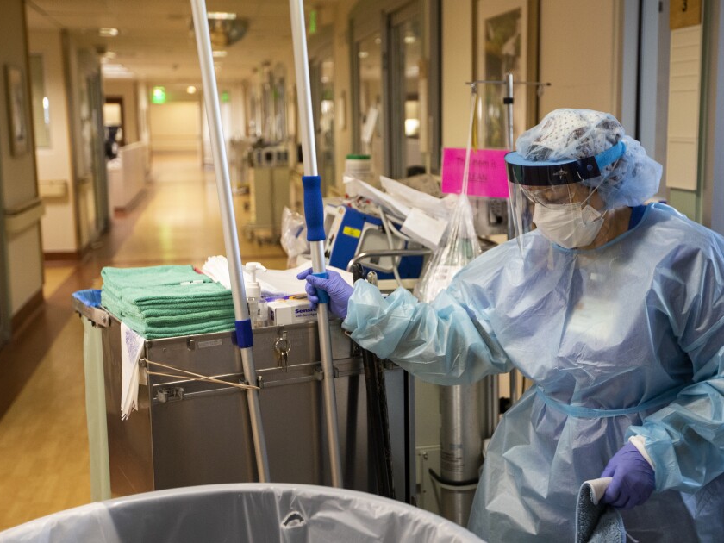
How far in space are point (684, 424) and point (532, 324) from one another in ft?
1.21

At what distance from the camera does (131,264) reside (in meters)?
8.63

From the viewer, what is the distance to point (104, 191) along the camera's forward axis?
11825 mm

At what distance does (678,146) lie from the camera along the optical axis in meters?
2.58

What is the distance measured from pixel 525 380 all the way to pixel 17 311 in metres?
4.69

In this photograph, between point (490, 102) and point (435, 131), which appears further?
point (435, 131)

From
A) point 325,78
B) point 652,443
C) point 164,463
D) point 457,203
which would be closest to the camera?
point 652,443

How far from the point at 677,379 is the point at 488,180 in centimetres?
106

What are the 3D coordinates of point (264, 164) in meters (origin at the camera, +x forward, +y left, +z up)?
(10.33, 1.15, 1.27)

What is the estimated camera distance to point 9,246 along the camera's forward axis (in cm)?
639

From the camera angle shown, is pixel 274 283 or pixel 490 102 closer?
pixel 274 283

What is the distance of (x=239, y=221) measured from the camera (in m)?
12.8

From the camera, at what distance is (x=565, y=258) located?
1.75 metres

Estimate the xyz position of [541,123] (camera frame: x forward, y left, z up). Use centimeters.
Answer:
(173, -36, 30)

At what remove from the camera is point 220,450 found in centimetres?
180

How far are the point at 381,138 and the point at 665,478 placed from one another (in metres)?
5.25

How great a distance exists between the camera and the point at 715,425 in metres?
1.48

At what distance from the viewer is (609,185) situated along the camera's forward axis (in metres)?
1.63

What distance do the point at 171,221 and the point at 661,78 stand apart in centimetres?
1039

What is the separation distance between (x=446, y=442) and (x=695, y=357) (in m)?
0.93

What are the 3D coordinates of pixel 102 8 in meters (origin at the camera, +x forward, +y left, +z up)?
(7.63, 2.24, 2.27)

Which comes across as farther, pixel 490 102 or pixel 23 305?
pixel 23 305

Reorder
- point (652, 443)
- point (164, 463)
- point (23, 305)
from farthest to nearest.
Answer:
point (23, 305), point (164, 463), point (652, 443)
